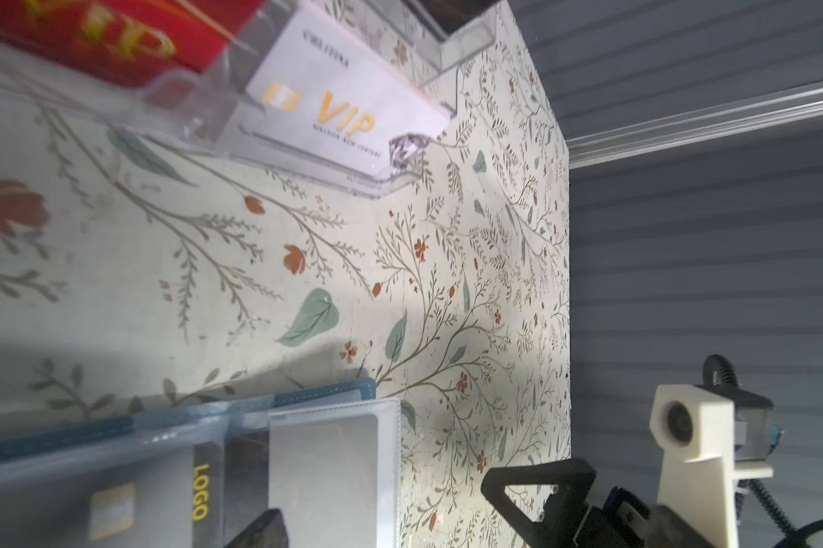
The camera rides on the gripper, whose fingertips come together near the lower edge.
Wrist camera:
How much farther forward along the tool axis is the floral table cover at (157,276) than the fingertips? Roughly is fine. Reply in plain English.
Depth-wise, along the approach, the floral table cover at (157,276) lies in front of the fingers by 5 centimeters.
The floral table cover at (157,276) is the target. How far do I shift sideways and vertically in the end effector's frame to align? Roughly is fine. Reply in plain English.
To center the floral table cover at (157,276) on the tool axis, the gripper moves 9 centimeters left and 5 centimeters up.
